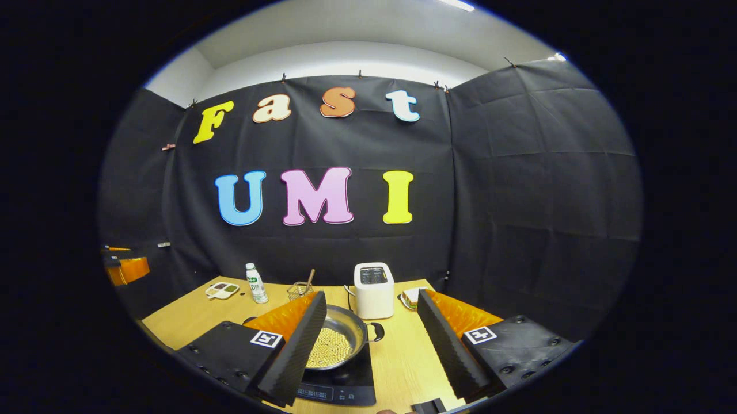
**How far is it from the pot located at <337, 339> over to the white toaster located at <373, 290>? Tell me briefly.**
About 210mm.

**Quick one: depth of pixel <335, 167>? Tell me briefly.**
Estimated at 942mm.

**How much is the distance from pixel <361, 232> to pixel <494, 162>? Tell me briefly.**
About 853mm.

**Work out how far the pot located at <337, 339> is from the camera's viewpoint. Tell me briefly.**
368mm, roughly.

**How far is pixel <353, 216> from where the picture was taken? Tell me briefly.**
Around 967mm.

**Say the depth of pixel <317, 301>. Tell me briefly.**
Estimated at 117mm.

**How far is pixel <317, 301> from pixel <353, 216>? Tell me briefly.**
Roughly 852mm.

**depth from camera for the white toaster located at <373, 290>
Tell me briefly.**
517mm.

